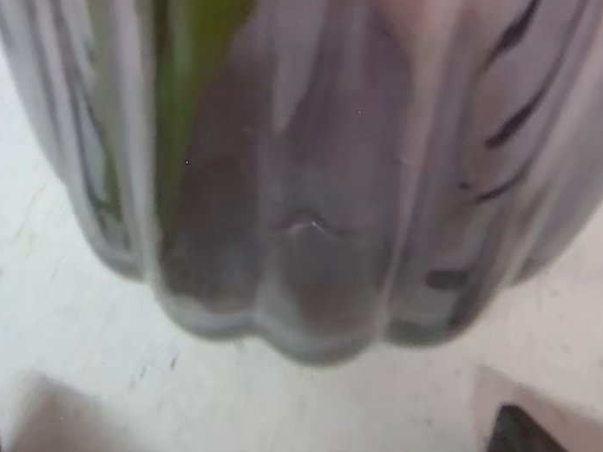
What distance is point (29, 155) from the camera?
12.6 centimetres

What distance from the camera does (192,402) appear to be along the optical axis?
0.111 meters

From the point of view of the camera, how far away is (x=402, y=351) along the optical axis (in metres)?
0.116

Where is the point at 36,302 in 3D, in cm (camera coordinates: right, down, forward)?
(-5.3, 1.4, 11.5)

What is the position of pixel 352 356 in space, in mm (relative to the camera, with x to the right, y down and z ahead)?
(8, 21, 115)

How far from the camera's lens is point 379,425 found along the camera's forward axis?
0.111 metres

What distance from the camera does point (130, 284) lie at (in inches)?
4.62

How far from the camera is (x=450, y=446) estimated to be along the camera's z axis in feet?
0.364

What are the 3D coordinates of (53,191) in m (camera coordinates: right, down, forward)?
(-0.055, -0.007, 0.123)

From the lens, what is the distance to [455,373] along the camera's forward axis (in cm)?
11.5

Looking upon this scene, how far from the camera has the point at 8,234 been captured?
0.120 metres

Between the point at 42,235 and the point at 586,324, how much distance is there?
0.108 meters

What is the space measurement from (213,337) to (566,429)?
0.063 meters

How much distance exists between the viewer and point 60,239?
4.72 inches
